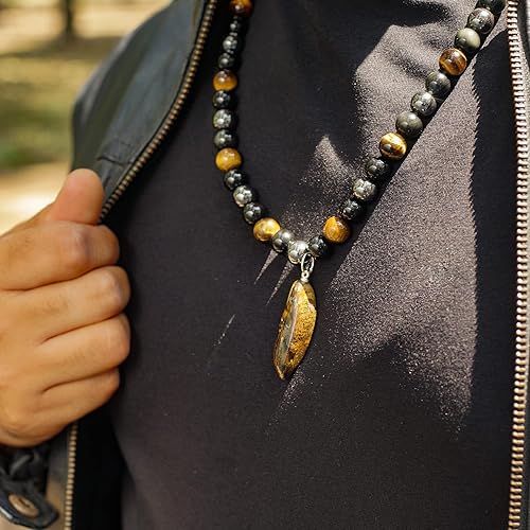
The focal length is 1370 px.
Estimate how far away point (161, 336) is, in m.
0.56
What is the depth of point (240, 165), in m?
0.56
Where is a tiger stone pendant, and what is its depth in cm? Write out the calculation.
Pixel: (296, 322)
Edge pixels: (283, 378), (311, 255)
Apparent span = sqrt((311 - 283)^2 + (378 - 255)^2) = 126 px
Actual span: about 4.7 cm
Distance from the camera = focal length * actual span / apparent span = 1370 * 4.7 / 126 = 51.1 cm
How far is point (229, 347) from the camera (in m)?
0.54
